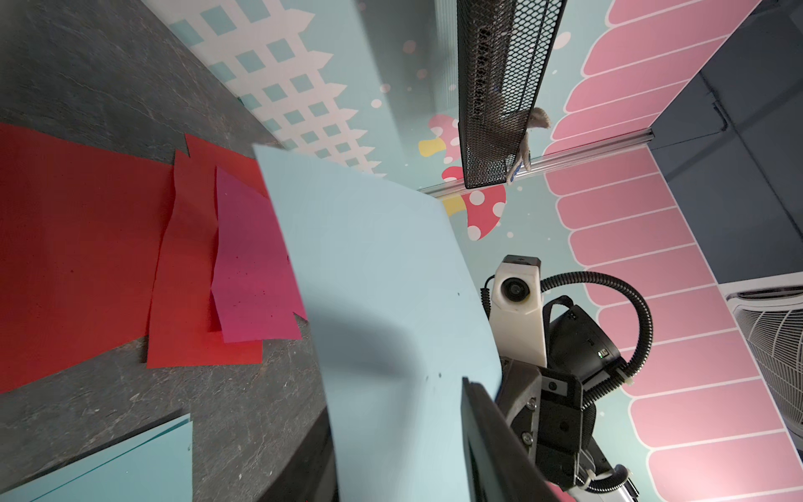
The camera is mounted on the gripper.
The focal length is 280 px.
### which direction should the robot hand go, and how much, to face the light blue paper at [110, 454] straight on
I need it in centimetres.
left 20.6; down 12.2

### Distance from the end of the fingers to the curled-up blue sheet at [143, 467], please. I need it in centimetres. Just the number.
24.9

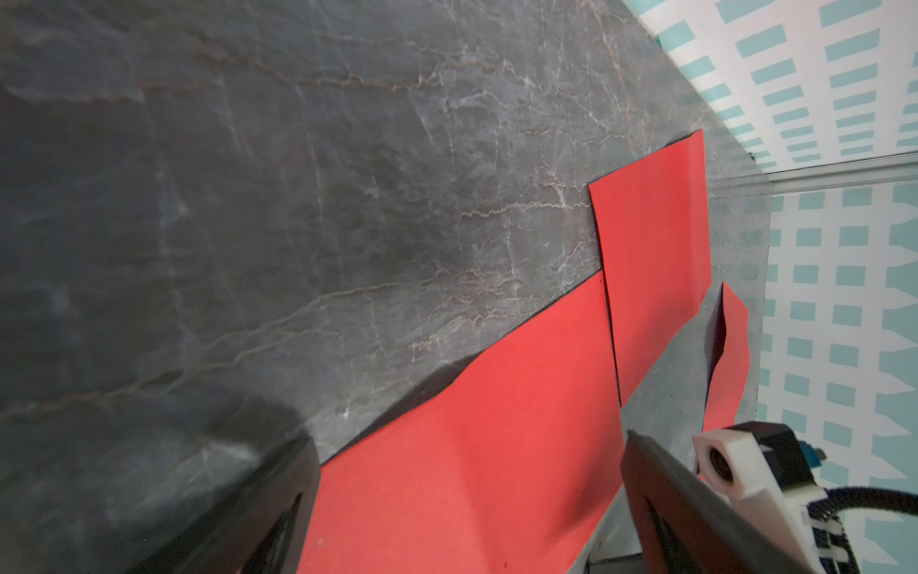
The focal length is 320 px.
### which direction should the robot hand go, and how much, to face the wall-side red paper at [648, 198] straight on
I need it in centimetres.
right 13.4; up 3.2

